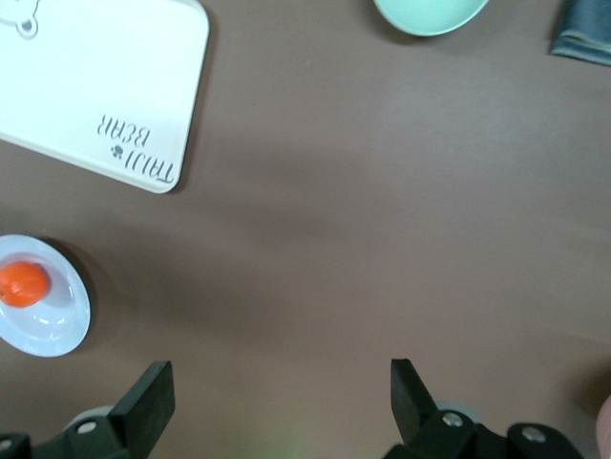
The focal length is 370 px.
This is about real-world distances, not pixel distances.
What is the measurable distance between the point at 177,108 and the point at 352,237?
30.9cm

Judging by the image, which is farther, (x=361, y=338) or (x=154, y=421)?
(x=361, y=338)

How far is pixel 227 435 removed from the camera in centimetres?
66.2

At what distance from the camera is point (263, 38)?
1.577 ft

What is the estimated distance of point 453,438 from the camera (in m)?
0.096

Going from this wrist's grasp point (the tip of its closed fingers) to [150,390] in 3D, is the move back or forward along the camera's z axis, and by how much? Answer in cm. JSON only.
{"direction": "back", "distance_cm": 3.7}

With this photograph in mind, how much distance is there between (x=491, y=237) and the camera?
1.625ft

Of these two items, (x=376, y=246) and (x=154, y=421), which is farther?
(x=376, y=246)

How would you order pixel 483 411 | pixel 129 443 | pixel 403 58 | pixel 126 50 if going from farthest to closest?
pixel 483 411 > pixel 126 50 > pixel 403 58 > pixel 129 443

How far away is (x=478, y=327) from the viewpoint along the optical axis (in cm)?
53.0

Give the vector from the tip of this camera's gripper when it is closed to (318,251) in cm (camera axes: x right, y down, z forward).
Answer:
(2.6, -2.9, 37.9)

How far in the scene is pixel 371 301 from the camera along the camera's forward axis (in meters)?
0.548

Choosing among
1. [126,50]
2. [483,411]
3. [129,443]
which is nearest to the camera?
[129,443]

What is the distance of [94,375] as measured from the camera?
680 millimetres

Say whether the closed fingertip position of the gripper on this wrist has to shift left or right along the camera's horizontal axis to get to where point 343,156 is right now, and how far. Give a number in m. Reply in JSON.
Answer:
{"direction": "right", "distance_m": 0.059}

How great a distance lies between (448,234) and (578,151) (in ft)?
0.599

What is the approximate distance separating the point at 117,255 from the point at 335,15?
48.8 centimetres

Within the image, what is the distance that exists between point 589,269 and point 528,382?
186 mm

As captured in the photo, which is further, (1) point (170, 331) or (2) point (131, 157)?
(1) point (170, 331)

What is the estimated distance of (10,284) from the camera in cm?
58.1

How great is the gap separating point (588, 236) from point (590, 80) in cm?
19.1

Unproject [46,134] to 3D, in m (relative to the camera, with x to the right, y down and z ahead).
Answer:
(-0.405, -0.149, 0.567)

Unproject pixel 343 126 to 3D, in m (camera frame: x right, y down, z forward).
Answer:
(0.047, -0.139, 0.492)

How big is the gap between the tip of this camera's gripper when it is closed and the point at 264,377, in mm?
492

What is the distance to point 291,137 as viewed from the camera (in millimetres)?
507

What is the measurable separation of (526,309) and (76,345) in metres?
0.710

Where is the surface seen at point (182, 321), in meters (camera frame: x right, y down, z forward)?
(-0.209, 0.152, 0.616)
